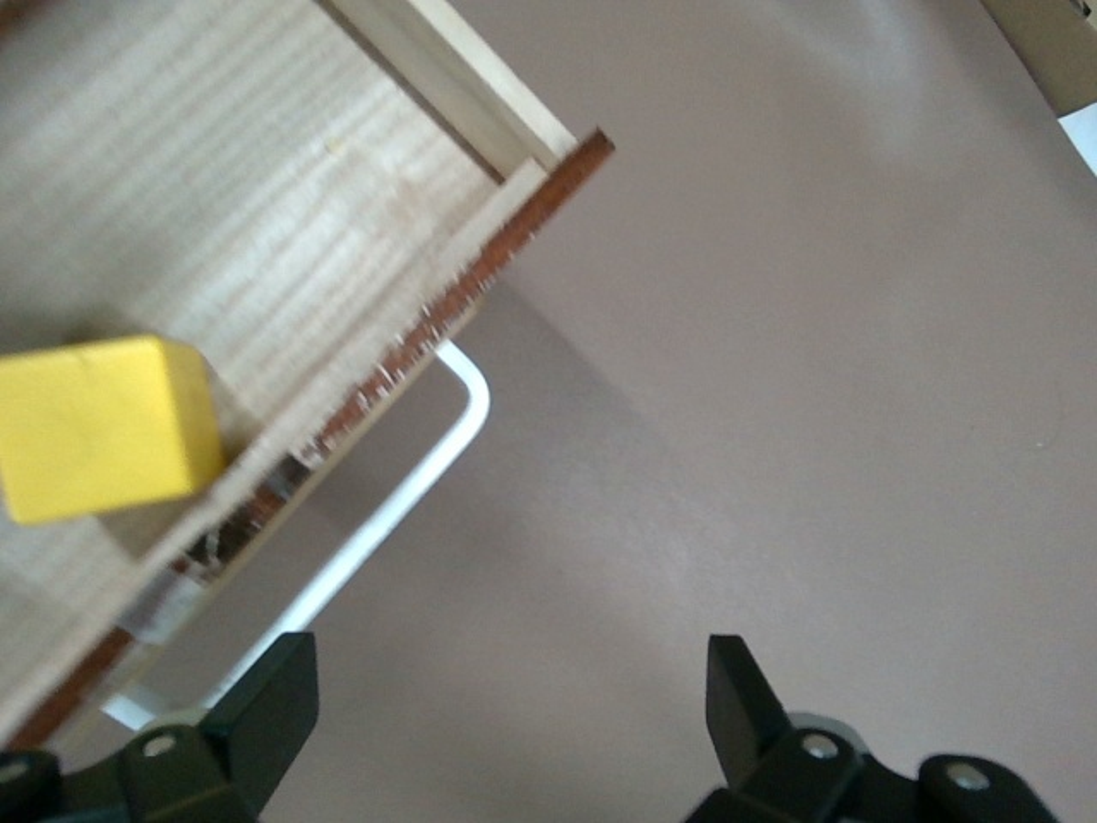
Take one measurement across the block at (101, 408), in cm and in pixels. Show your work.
Actual size ~ 5.0 cm
Edges: (90, 343), (118, 509)
Size in pixels = sqrt((118 - 90)**2 + (509 - 343)**2) = 168 px
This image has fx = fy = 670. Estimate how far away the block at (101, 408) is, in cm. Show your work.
Depth = focal length * actual size / size in pixels = 670 * 5.0 / 168 = 19.9 cm
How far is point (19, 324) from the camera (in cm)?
23.3
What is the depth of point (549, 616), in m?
0.402
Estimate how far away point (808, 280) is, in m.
0.443
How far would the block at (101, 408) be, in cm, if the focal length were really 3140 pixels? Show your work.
Depth = focal length * actual size / size in pixels = 3140 * 5.0 / 168 = 93.5 cm
